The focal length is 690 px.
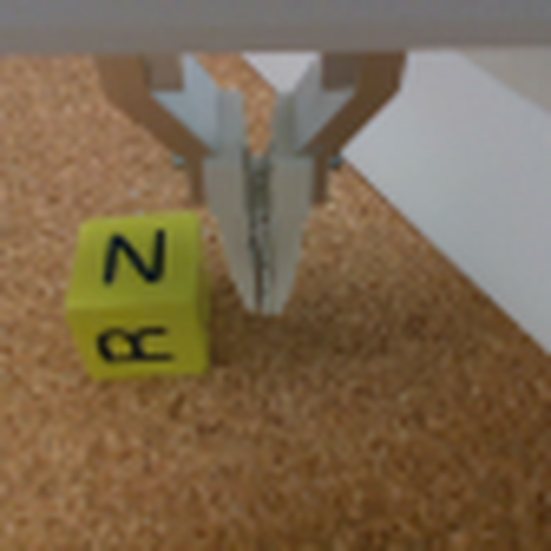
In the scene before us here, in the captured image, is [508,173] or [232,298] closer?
[508,173]

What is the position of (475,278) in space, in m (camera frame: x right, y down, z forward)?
(0.060, 0.001, 0.215)

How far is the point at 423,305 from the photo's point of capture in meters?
0.217

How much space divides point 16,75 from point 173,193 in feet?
0.375

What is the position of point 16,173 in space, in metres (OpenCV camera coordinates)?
(-0.102, -0.040, 0.268)

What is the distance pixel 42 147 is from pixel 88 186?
3.4 centimetres

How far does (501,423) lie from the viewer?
0.188 metres

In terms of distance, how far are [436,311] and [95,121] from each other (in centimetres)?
16.5

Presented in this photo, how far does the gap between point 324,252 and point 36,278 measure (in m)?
0.097

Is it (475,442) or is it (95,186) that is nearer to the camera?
(475,442)

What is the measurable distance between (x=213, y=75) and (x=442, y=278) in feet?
0.496

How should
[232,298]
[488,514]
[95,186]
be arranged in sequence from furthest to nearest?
[95,186], [232,298], [488,514]

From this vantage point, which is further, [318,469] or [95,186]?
[95,186]

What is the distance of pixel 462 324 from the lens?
0.211 meters

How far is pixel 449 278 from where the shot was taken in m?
0.224

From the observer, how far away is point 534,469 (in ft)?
0.587

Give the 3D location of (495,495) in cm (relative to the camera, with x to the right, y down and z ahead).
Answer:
(5.3, 5.5, 17.5)

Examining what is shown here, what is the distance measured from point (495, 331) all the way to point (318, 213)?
0.249 ft

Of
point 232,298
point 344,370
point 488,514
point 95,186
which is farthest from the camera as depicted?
point 95,186

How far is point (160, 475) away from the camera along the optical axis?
7.16 inches

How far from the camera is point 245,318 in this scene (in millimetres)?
217

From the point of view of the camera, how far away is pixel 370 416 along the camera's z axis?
19.2 centimetres

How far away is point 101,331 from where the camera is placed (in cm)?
18.6
